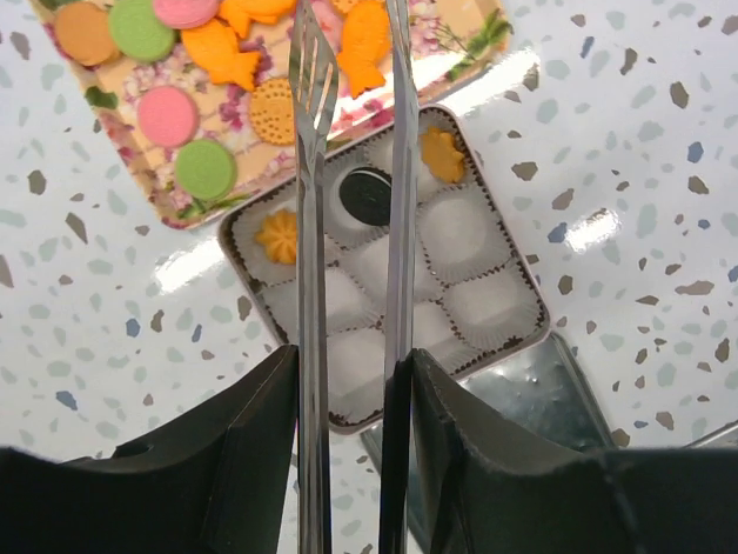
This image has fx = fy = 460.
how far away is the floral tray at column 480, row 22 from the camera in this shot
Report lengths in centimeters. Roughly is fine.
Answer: 34 cm, roughly.
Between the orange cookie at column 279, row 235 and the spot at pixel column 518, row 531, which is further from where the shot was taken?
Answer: the orange cookie at column 279, row 235
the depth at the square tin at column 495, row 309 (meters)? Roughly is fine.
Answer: 0.36 m.
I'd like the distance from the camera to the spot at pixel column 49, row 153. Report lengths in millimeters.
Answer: About 361 mm from the camera.
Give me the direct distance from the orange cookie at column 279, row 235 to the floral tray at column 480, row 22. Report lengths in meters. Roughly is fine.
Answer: Roughly 0.22 m.
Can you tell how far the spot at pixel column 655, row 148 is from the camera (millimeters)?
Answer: It's about 348 mm away.
